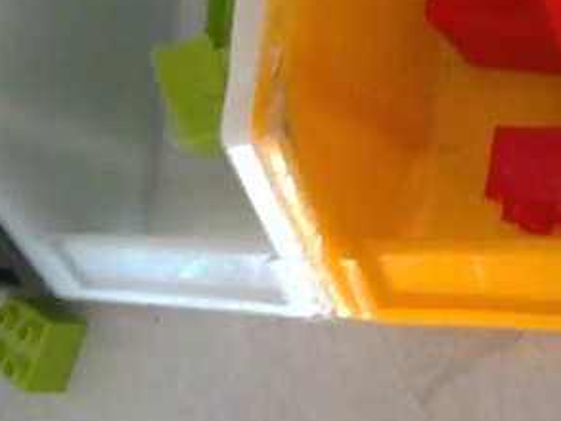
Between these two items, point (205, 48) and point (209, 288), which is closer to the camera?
point (209, 288)

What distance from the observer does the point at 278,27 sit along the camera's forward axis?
184 mm

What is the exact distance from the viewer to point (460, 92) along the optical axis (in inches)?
9.28

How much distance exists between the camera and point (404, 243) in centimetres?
19.1

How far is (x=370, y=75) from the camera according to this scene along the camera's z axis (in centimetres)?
20.8

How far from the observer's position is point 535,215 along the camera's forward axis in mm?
191

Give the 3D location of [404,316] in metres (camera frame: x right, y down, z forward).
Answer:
(0.033, 0.028, 0.198)

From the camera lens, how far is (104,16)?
294 mm

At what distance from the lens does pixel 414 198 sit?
0.230 m

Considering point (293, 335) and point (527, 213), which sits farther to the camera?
point (293, 335)

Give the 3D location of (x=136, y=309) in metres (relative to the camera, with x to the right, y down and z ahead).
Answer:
(-0.056, 0.040, 0.308)

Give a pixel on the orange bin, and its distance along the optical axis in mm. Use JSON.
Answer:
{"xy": [546, 297], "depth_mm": 174}

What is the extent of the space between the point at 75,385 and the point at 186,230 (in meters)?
0.085

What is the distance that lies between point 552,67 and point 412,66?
0.133 ft

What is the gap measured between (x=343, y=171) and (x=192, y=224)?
111mm

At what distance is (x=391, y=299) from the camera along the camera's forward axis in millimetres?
199

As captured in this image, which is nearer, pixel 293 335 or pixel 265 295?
pixel 265 295

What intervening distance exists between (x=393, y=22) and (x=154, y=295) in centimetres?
11.7
